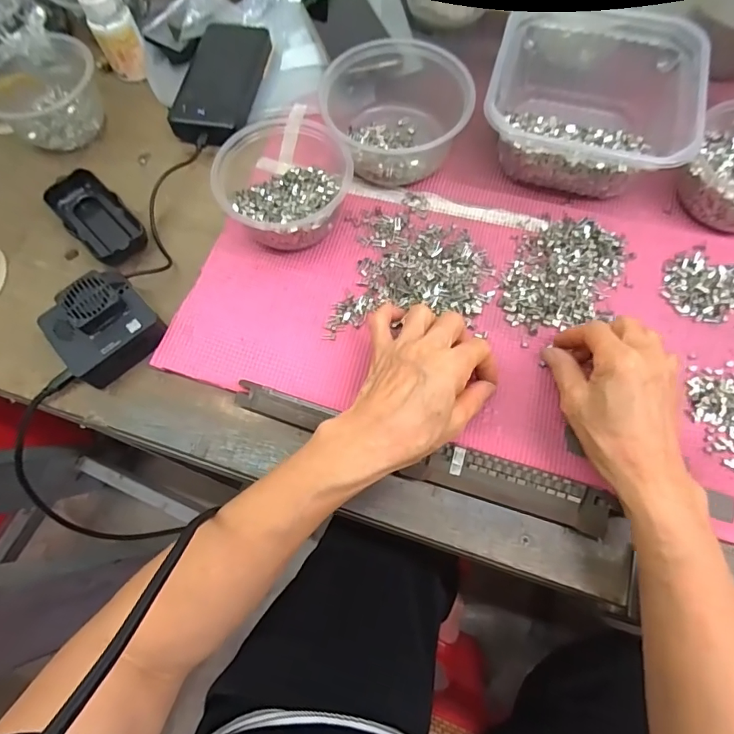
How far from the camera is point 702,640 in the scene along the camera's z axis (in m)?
0.253

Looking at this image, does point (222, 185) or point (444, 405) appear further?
point (222, 185)

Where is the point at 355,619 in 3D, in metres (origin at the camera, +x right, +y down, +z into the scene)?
(-0.013, 0.286, 0.528)

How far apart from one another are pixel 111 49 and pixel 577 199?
503mm

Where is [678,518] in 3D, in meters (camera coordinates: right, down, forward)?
(0.180, 0.088, 0.270)

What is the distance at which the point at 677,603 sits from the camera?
0.264m

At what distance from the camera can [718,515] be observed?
0.333 metres

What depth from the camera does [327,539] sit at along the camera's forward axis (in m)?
0.557

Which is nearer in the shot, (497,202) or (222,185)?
(222,185)

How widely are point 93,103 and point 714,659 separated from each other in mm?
686

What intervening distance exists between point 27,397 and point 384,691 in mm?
458

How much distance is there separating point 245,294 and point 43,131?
29.5 cm

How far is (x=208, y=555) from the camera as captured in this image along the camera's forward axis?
0.946 feet

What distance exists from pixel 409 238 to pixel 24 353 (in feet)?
1.129

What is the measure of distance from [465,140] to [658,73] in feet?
0.603

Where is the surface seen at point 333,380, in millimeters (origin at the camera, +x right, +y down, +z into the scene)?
(-27, 11, 381)

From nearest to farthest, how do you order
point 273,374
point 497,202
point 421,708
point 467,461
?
1. point 467,461
2. point 273,374
3. point 497,202
4. point 421,708

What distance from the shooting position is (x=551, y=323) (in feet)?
1.281

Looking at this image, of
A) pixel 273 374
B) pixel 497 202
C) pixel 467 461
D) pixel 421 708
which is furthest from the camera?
pixel 421 708

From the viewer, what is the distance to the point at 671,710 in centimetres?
26.0

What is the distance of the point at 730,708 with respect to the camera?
238mm

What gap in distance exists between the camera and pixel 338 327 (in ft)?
1.297
